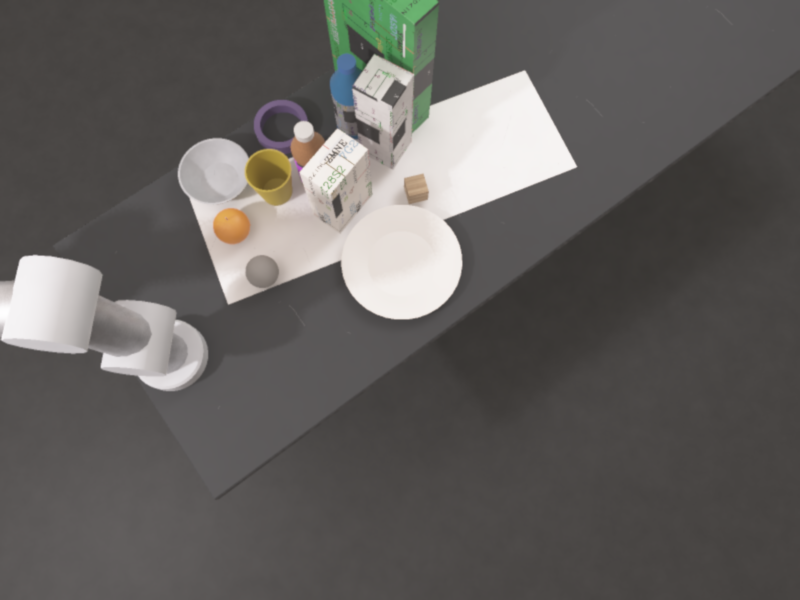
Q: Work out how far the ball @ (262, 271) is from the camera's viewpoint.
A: Around 1068 mm.
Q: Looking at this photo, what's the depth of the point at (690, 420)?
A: Around 1703 mm.
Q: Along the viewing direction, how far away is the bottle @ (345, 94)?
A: Around 1057 mm.
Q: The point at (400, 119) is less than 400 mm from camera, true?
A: Nope.
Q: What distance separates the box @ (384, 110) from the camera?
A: Around 995 mm.
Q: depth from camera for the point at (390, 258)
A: Around 1128 mm.
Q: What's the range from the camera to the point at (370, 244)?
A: Around 1133 mm.
